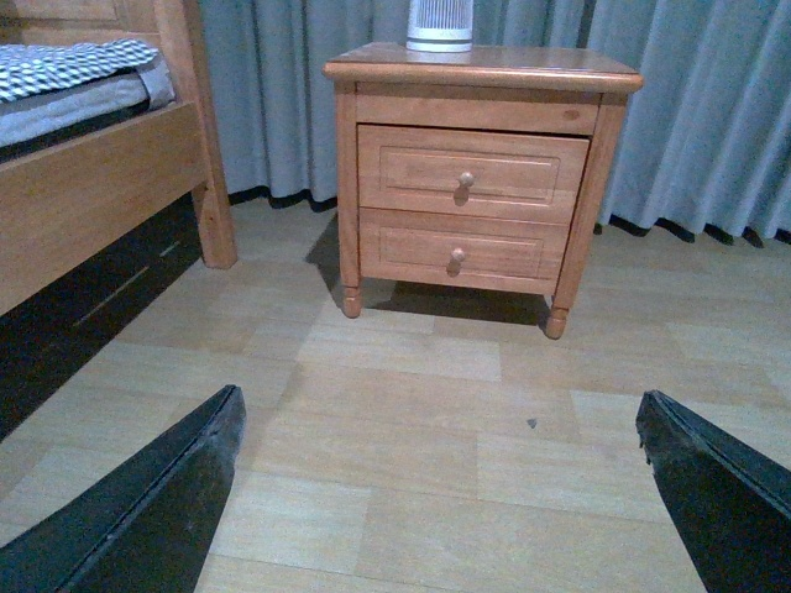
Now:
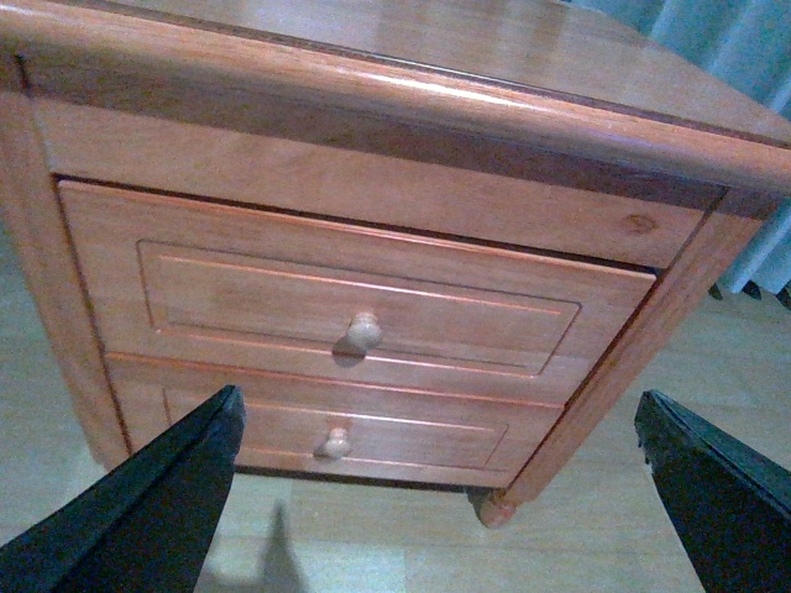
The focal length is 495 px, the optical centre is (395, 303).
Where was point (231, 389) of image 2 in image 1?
on the gripper
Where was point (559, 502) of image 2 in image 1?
hidden
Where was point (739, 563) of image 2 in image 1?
on the gripper
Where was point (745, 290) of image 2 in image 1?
out of view
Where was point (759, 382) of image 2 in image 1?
out of view
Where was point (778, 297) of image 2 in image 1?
out of view
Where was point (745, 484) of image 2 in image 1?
on the gripper
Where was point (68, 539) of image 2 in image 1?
on the gripper
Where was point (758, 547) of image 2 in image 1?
on the gripper
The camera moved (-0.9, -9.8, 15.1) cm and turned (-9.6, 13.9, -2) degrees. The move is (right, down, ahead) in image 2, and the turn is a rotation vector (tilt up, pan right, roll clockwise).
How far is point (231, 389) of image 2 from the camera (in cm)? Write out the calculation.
In image 1: it moves with the camera, so can't triangulate
Estimated depth ≈ 9.7 cm
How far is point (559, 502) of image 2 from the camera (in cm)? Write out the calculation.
In image 1: hidden, so can't triangulate
Estimated depth ≈ 62.8 cm
